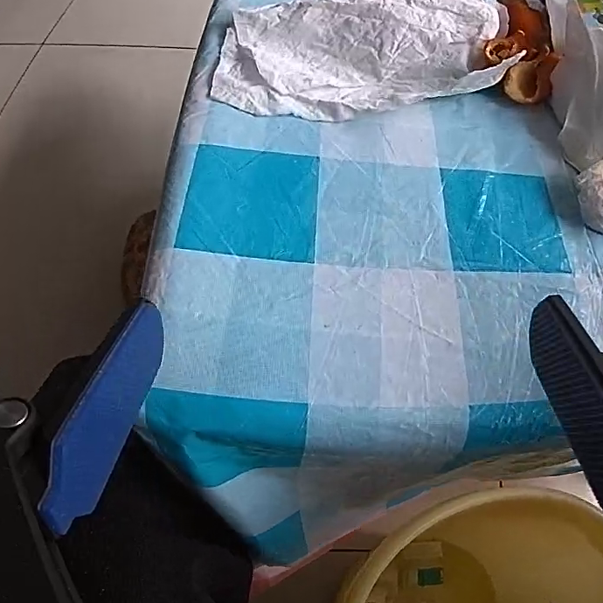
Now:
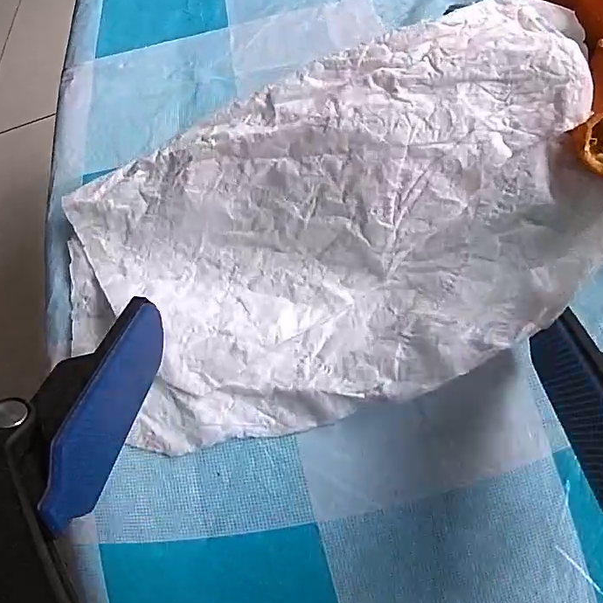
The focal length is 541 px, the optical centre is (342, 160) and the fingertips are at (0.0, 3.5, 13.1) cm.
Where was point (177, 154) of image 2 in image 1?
[304, 2]
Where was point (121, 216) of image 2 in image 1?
[263, 22]
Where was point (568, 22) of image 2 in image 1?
[499, 5]
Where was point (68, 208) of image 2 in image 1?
[235, 13]
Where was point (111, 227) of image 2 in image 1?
[256, 26]
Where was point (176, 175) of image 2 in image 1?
[300, 11]
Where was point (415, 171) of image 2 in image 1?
[409, 35]
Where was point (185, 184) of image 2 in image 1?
[303, 15]
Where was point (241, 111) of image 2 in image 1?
out of view
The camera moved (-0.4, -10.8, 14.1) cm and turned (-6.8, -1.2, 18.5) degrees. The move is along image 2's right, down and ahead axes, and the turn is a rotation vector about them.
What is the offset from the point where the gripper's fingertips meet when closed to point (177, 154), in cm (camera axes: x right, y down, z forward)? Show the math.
Match in image 1: (304, 2)
Lens distortion: small
With the camera's turn undone = (304, 2) rotated by (6.8, 1.2, -18.5) degrees = (253, -49)
Disparity in y = -49 - 154 = -203 px
Pixels from centre = -49 - 160 = -209 px
Depth = (focal length × move down - pixels from centre × move ahead) / disparity = (541 × (-10.8) - (-209) × 14.1) / (-203) = (-5842.8 - (-2946.9)) / (-203) = -2895.9 / (-203) = 14.3 cm
Right of the camera ≈ -4.5 cm
Down from the camera ≈ -0.2 cm
Offset = (right, down, depth) - fingertips = (-4.5, -0.2, 14.3) - (0.0, 3.5, 13.1) = (-4.5, -3.7, 1.2) cm
Between the fingers? no
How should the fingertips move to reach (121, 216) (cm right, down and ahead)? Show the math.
Match in image 1: (263, 22)
Lens distortion: large, but it mostly cancels out here
With the camera's turn undone = (263, 22) rotated by (6.8, 1.2, -18.5) degrees = (220, -15)
Disparity in y = -15 - 216 = -231 px
Pixels from centre = -15 - 160 = -175 px
Depth = (focal length × move down - pixels from centre × move ahead) / disparity = (541 × (-10.8) - (-175) × 14.1) / (-231) = (-5842.8 - (-2467.5)) / (-231) = -3375.3 / (-231) = 14.6 cm
Right of the camera ≈ -6.4 cm
Down from the camera ≈ 1.6 cm
Offset = (right, down, depth) - fingertips = (-6.4, 1.6, 14.6) - (0.0, 3.5, 13.1) = (-6.4, -1.9, 1.5) cm
Between the fingers? no
